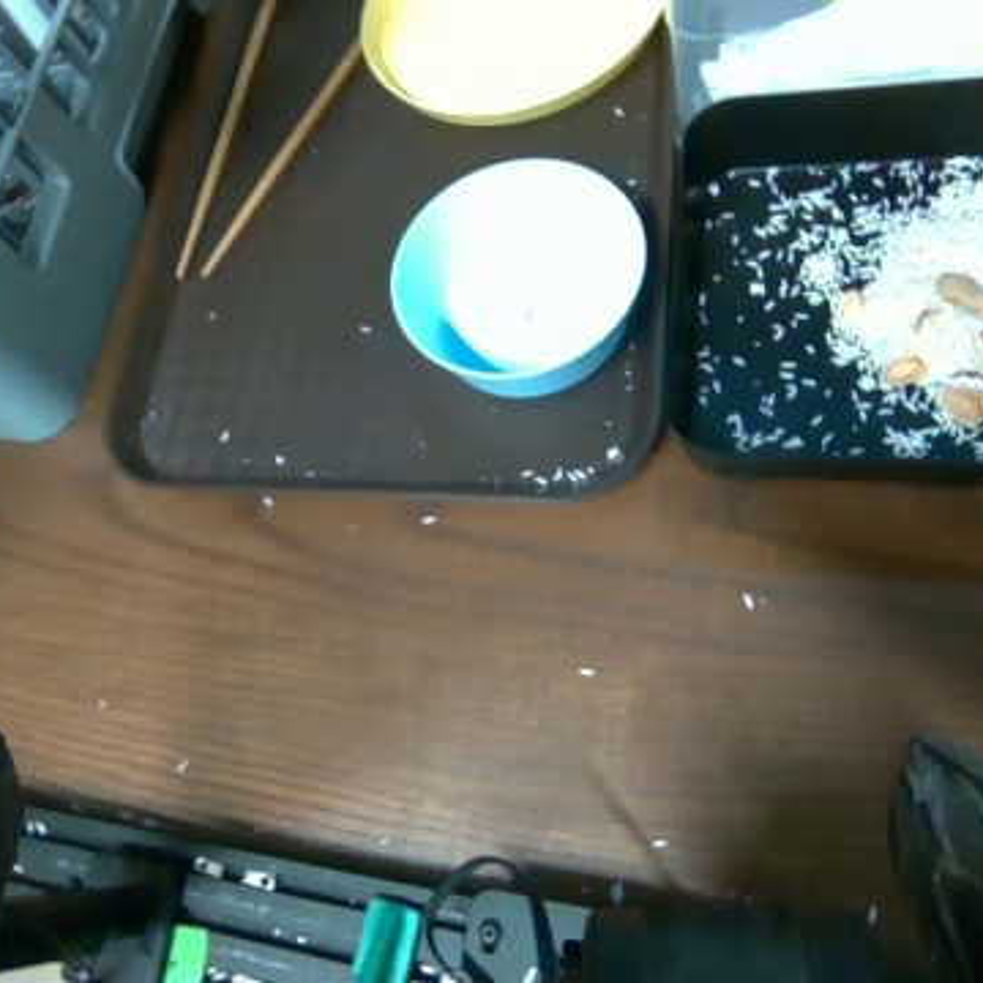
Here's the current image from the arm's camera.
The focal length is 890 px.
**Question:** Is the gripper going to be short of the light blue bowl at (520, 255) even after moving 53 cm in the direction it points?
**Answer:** Nope

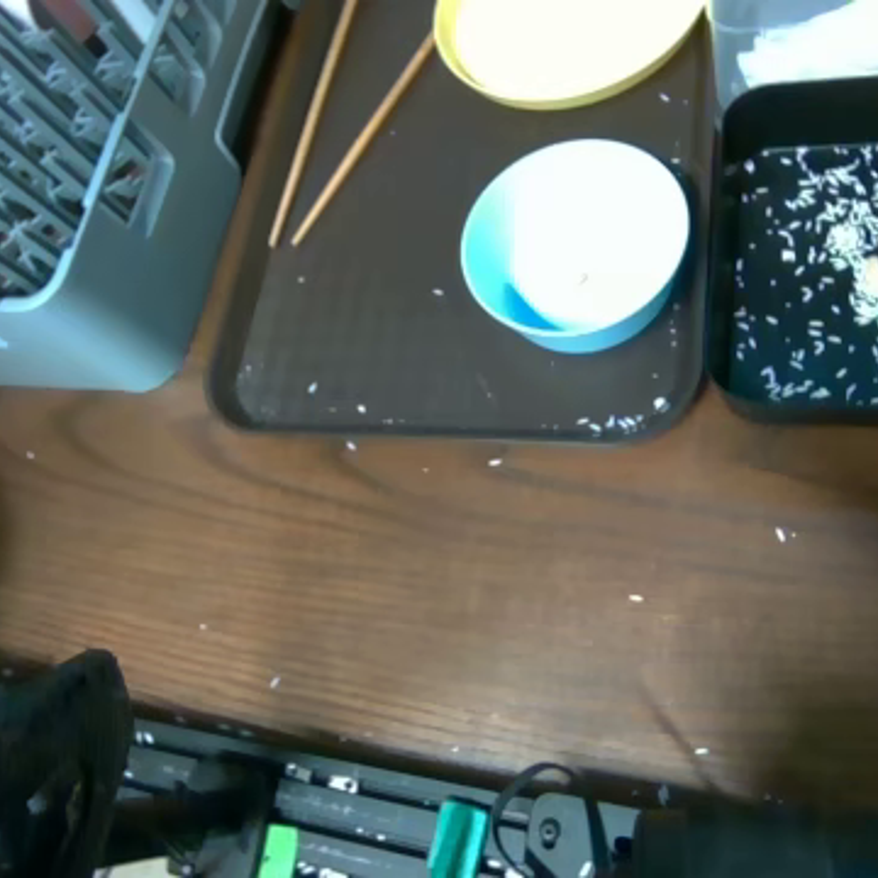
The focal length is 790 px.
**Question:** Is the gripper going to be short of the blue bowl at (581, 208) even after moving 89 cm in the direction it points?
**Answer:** Nope

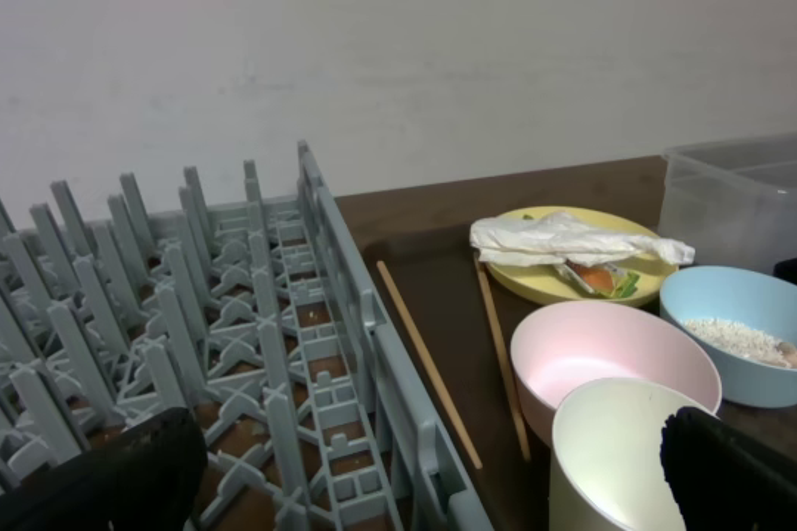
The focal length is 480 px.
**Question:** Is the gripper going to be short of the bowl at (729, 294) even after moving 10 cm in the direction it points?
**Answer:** Yep

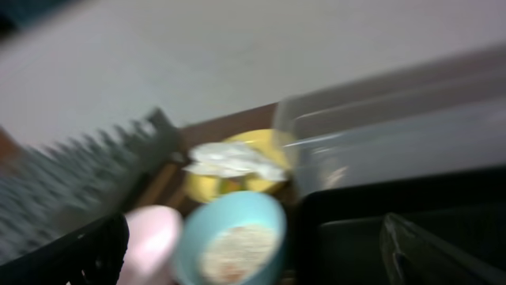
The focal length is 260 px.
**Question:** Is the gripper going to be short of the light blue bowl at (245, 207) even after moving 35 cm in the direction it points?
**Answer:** Nope

